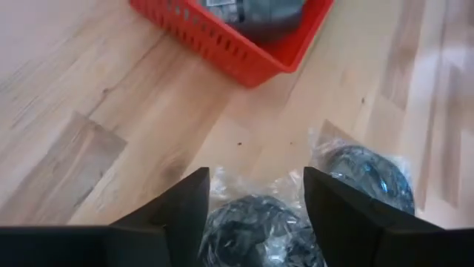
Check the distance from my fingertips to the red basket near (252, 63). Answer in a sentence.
The distance from the fingertips to the red basket is 93 mm.
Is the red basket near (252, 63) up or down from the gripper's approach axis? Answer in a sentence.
In the gripper frame, pointing straight at the red basket near (252, 63) requires the gripper to move up.
